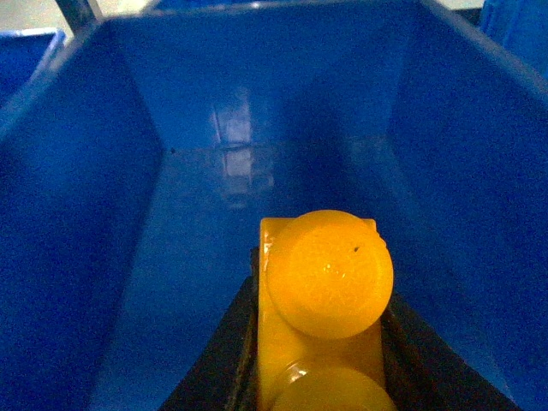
<question>From where the camera stands, is pixel x=398, y=237 or the yellow brick at x=325, y=283 closer? Reply in plain English.</question>
<answer>The closer one is the yellow brick at x=325, y=283.</answer>
<question>Which object, pixel x=444, y=380 or pixel x=494, y=349, has more distance to the camera? Reply in plain English.</question>
<answer>It would be pixel x=494, y=349.</answer>
<question>For pixel x=382, y=40 and pixel x=239, y=367, whose distance to the camera is larger? Reply in plain English.</question>
<answer>Looks like pixel x=382, y=40.</answer>
<question>Work out whether pixel x=76, y=79 or pixel x=253, y=314 is the more distant one. Reply in plain English.</question>
<answer>Farther: pixel x=76, y=79</answer>
<question>How far do you reckon pixel x=494, y=349 is from the yellow brick at x=325, y=283, in millimeters? Reply in plain English.</question>
<answer>The distance is about 271mm.</answer>
<question>How far is it from pixel x=444, y=380 over to pixel x=253, y=314, in millimeters? Reply in plain English.</question>
<answer>Straight line: 39mm.</answer>
